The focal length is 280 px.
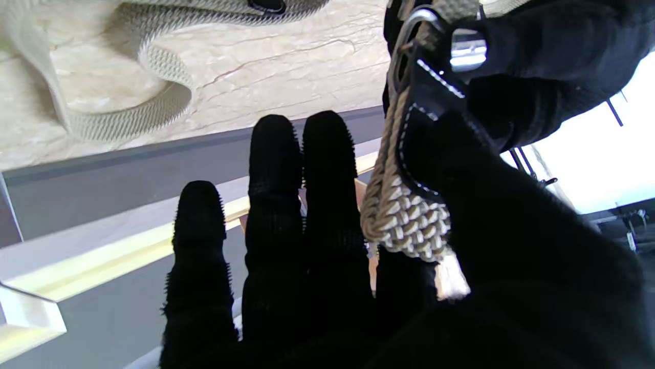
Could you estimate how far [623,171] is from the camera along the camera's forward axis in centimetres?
290.7

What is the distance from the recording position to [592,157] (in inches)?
116.35

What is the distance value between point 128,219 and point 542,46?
0.40 meters

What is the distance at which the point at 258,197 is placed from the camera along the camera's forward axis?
0.327ft

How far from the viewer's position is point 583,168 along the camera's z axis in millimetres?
3049

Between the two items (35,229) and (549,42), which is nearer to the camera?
(549,42)

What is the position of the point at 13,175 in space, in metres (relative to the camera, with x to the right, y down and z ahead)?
(-0.340, -0.010, 0.296)

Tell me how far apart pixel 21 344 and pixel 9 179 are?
0.17 meters

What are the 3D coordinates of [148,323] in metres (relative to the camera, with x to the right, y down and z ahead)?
(-0.191, 0.148, 0.297)

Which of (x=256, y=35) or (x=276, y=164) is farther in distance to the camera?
(x=256, y=35)

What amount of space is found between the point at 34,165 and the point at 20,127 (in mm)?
84

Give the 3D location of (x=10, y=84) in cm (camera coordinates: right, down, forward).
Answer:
(-23.5, -7.4, 20.2)

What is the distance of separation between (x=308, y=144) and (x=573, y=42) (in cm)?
11.3

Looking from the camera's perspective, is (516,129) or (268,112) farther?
(268,112)

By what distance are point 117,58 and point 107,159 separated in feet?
0.58

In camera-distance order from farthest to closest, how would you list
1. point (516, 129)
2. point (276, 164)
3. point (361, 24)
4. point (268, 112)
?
1. point (268, 112)
2. point (361, 24)
3. point (516, 129)
4. point (276, 164)

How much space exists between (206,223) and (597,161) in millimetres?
4106

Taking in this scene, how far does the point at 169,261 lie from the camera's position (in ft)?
1.09

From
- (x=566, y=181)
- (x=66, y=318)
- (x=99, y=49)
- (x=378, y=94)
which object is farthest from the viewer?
(x=566, y=181)

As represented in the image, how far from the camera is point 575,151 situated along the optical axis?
3001mm

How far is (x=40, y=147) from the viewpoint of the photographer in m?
0.28

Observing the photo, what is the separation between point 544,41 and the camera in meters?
0.11

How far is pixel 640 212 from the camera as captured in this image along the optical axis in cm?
307.7
